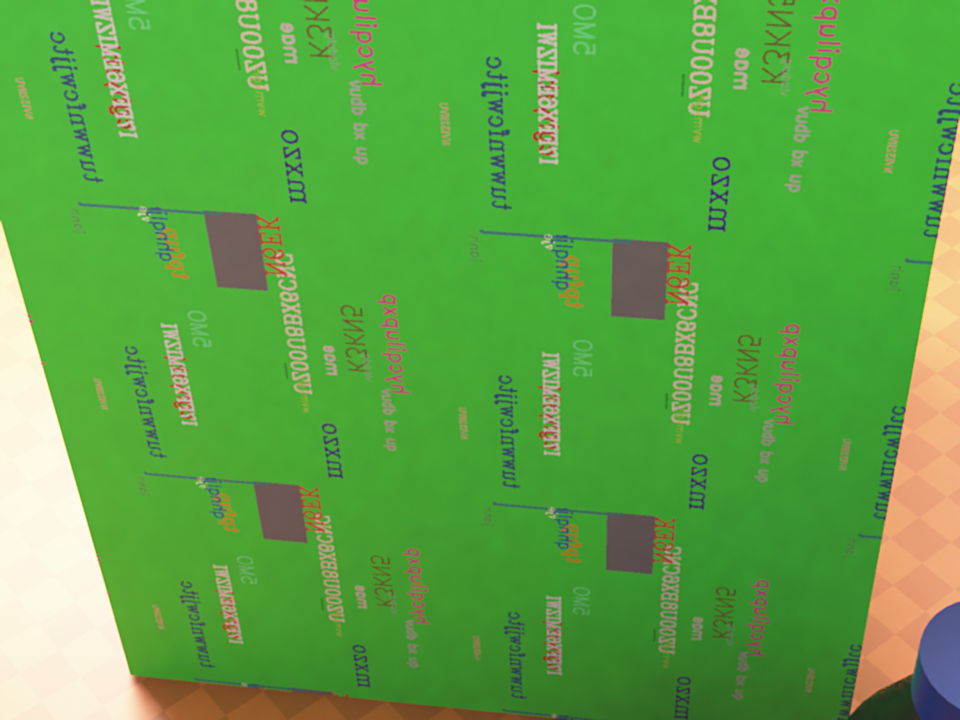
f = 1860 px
please estimate depth for the surface at (x=230, y=48)
Report lengths in mm. Roughly is fine.
=> 379
Figure out whether the surface at (x=757, y=83) or the surface at (x=597, y=716) is nearer the camera.
=> surface at (x=757, y=83)
What depth would a depth sensor at the camera report for the surface at (x=71, y=514) (mm)? Roughly is fine.
=> 593
Where along the depth axis is the surface at (x=156, y=378), counting from the camera (mm)? Roughly is fine.
=> 453
